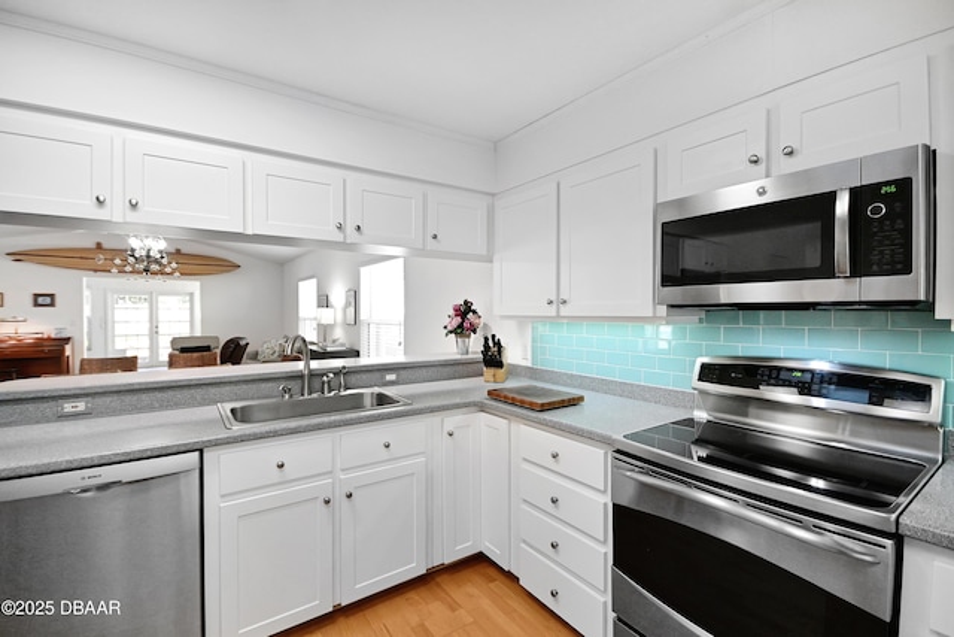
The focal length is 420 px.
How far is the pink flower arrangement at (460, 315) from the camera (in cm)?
291.0
